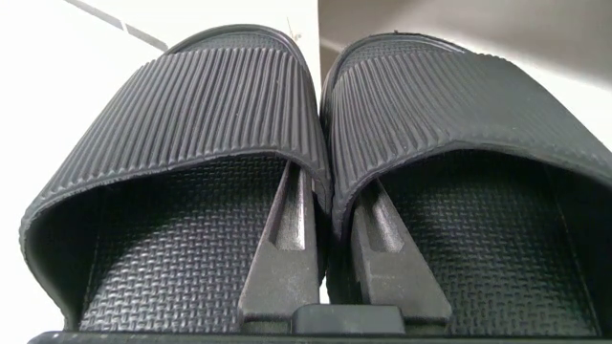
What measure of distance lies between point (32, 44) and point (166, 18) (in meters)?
0.858

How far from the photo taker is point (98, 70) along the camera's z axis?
1361mm

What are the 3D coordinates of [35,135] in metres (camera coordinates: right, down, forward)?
(-1.067, -0.138, 1.241)

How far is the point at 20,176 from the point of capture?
3.810 feet

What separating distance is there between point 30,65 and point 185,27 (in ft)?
2.889

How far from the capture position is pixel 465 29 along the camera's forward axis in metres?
0.425

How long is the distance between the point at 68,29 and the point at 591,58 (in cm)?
192.6

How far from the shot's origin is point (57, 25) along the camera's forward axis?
151.3 centimetres

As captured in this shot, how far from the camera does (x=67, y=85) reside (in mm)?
1343

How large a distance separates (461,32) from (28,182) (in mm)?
1441

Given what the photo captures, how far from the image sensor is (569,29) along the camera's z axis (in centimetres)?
40.5

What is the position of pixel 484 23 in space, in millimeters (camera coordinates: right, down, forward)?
(241, -198, 423)

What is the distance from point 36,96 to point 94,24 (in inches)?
17.09

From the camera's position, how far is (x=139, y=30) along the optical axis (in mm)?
1346

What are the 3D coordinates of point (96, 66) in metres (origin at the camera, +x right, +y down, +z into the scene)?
(-0.915, -0.455, 1.371)

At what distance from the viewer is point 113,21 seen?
144.2 cm

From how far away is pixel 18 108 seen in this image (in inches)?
51.60

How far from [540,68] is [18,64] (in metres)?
1.935
